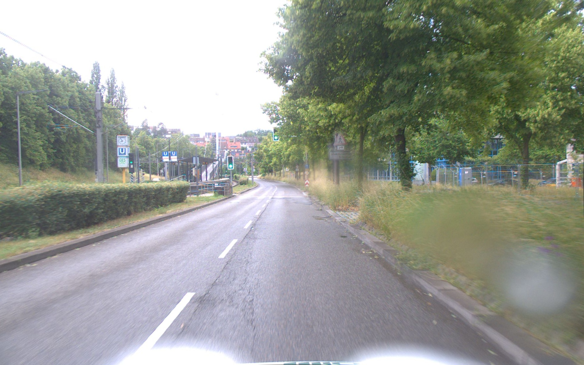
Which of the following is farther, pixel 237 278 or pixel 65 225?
pixel 65 225

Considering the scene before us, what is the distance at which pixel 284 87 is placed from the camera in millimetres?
14252

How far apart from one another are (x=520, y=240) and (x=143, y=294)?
469 centimetres

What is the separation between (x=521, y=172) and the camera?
3217 cm

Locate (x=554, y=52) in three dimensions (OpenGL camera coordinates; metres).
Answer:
(6.84, 3.22, -13.02)

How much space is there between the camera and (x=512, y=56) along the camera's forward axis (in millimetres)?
14234

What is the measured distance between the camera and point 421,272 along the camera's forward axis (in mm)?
7698

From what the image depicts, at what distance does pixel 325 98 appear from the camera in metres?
15.9

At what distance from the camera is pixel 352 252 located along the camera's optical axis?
10.6 metres

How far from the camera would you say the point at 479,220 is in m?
6.69

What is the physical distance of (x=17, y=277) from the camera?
7662mm

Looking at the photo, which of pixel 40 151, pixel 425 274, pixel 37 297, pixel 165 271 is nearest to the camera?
pixel 37 297

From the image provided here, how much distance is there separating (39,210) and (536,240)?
11.2 meters

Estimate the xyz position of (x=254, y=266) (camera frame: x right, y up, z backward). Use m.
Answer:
(-0.77, -1.49, -8.85)

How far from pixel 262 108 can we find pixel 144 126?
8511mm

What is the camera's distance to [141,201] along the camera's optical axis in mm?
21122

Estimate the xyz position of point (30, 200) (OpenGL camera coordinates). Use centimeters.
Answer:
(-625, -48, -1153)

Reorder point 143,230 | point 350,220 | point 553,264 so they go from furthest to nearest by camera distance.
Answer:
point 350,220 > point 143,230 > point 553,264

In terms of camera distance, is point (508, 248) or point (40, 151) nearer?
point (508, 248)

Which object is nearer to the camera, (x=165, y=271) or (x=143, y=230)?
(x=165, y=271)

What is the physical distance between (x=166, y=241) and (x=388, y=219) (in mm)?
5538

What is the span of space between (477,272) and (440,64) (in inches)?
253

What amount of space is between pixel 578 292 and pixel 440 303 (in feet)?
8.21
